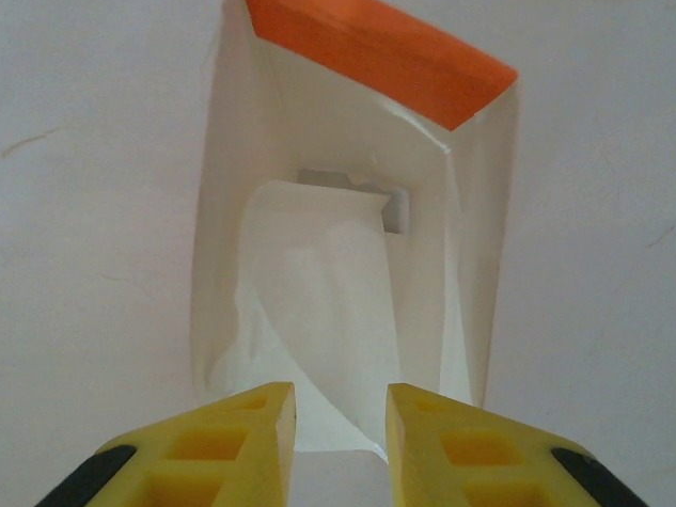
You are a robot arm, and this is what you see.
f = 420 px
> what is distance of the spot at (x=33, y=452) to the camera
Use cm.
about 17.1cm
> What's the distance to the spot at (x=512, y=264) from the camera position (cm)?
about 21.3cm
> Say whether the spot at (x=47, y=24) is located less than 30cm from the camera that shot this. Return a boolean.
true
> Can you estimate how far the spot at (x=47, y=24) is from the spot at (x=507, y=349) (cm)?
about 26.0cm
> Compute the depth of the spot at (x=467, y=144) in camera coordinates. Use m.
about 0.206m
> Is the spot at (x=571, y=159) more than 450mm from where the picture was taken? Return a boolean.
false
